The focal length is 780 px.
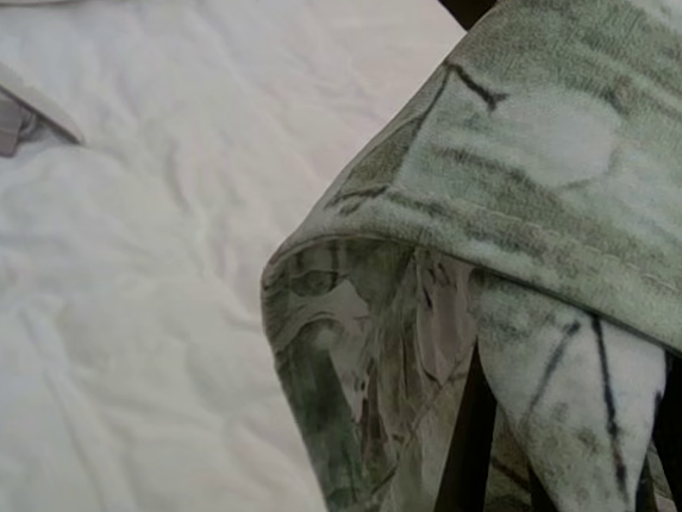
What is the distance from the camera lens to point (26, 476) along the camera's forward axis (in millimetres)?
506

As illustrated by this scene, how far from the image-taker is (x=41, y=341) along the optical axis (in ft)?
1.926

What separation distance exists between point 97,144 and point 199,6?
0.892ft

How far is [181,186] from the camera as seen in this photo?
28.39 inches

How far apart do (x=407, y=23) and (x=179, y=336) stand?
56.4cm

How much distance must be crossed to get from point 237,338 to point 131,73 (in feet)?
1.193

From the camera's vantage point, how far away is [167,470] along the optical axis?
1.691 ft

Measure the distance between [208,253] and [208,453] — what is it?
0.191 m

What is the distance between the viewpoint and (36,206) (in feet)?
2.271

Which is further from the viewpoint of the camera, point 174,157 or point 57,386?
point 174,157

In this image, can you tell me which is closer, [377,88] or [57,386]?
[57,386]

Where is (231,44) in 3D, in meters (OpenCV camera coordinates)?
(-0.112, -0.228, 0.896)

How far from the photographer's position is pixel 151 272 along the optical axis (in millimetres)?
644

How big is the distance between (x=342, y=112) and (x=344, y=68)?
85 mm

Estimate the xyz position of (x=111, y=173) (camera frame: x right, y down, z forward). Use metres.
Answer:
(-0.194, -0.070, 0.728)

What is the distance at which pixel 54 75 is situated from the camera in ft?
2.702

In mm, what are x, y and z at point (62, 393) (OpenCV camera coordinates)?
(-183, 94, 555)

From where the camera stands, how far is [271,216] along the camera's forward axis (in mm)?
704

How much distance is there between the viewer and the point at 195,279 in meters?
0.643

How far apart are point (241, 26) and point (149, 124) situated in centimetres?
20.8
